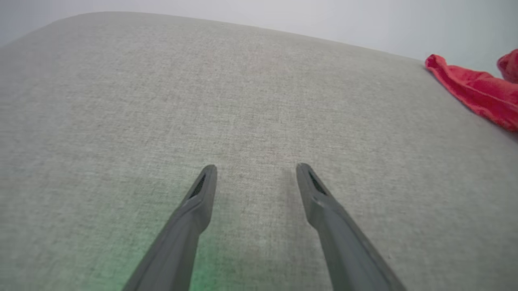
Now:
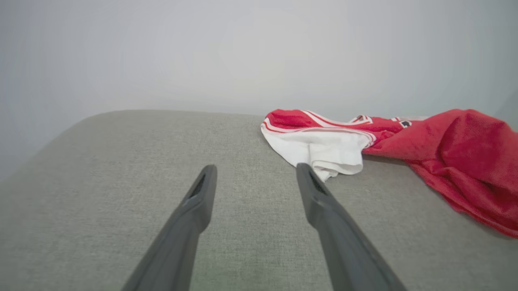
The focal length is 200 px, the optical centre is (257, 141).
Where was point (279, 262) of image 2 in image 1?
[278, 120]
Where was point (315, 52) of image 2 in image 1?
out of view
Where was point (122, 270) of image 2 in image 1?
[101, 112]
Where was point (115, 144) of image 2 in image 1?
[102, 26]
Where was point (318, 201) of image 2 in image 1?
on the gripper
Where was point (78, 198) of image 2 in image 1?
[57, 60]
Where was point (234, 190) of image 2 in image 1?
[232, 65]
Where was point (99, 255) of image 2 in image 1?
[76, 100]
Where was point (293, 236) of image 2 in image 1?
[295, 103]
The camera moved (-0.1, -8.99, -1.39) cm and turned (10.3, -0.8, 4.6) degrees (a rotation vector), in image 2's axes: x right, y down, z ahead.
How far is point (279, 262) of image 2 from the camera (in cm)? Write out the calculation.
Match in image 1: (278, 120)
Lens distortion: small
Corrected for the turn = (278, 120) rotated by (-10.3, 0.8, -4.6) degrees = (280, 154)
Shift in y = 154 - 262 = -108 px
Pixels from centre = 154 - 141 = 13 px
Depth = (focal length × move down - pixels from centre × move ahead) / shift = (200 × (-8.99) - 13 × (-1.39)) / (-108) = (-1798 - (-18.07)) / (-108) = -1779.93 / (-108) = 16.5 cm
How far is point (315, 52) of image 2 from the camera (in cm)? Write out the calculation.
Match in image 1: out of view, so can't triangulate
Depth by eye ≈ 43.2 cm
